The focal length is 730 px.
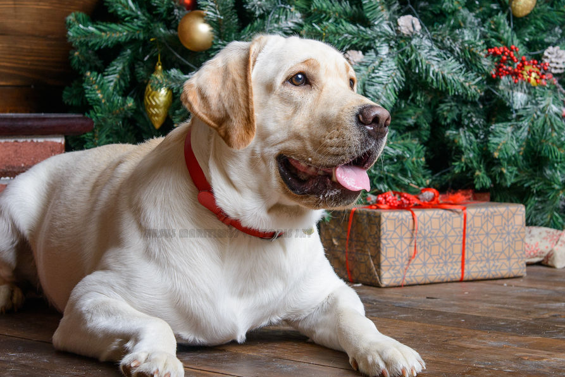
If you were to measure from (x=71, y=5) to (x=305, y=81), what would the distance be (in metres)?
2.27

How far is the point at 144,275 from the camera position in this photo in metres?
1.75

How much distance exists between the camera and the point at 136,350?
4.94 feet

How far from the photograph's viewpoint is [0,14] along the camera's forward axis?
136 inches

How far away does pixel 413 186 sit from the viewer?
3.16 metres

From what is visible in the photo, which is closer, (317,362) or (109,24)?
(317,362)

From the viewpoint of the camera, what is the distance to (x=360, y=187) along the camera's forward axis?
1.76 meters

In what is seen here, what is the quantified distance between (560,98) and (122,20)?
206 centimetres

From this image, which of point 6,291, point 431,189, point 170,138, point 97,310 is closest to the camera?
point 97,310

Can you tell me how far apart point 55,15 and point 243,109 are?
2.28 m

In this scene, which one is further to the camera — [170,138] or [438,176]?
[438,176]

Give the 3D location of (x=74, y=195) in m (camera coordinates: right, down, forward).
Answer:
(-0.63, 0.02, 2.23)

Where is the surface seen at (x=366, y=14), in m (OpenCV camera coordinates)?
(0.34, -0.70, 2.95)

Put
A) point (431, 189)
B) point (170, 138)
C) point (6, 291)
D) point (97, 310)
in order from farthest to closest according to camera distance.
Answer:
point (431, 189)
point (6, 291)
point (170, 138)
point (97, 310)

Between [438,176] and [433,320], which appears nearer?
[433,320]

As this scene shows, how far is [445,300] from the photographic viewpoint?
100 inches

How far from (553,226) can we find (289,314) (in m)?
2.09

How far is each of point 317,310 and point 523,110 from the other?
1.73 meters

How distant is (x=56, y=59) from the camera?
3.66 meters

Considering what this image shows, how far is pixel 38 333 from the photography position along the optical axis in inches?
80.9

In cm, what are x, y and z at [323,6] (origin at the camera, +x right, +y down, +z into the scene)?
(16, -73, 290)

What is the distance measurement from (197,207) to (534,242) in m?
2.07

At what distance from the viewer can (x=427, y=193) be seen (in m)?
2.96
